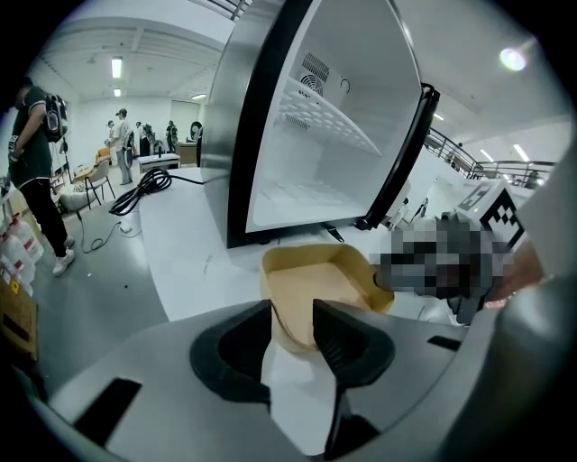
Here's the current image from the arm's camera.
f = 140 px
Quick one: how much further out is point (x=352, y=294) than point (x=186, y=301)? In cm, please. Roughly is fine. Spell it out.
Five centimetres.

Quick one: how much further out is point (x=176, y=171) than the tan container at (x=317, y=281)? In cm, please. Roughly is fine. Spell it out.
Eighteen centimetres.

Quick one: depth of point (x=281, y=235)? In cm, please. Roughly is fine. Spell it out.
Twenty centimetres.

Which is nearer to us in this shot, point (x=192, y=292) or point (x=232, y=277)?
Point (x=192, y=292).

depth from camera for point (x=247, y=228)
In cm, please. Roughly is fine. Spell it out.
Fifteen centimetres.

